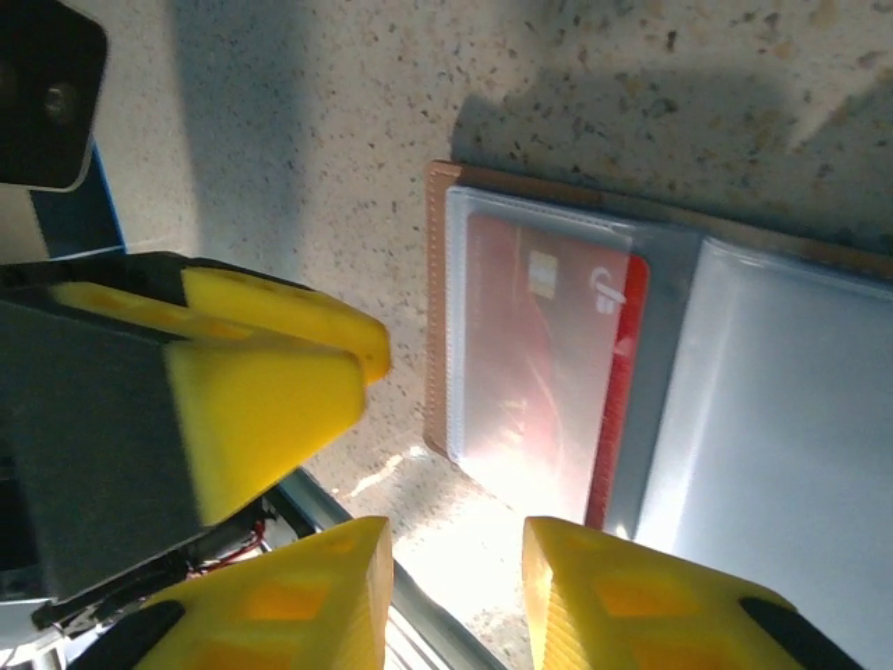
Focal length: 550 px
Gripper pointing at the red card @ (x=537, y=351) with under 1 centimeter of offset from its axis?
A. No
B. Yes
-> A
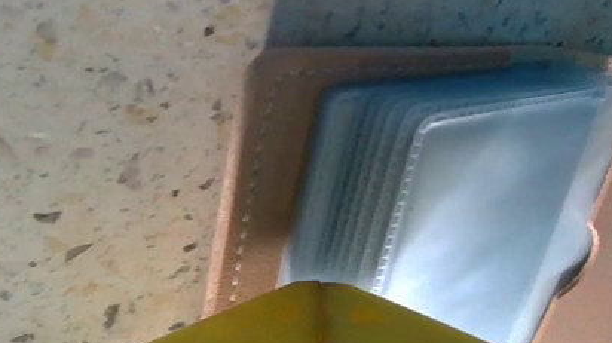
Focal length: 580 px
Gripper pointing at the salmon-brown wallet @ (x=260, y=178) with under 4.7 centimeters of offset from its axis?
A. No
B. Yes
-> B
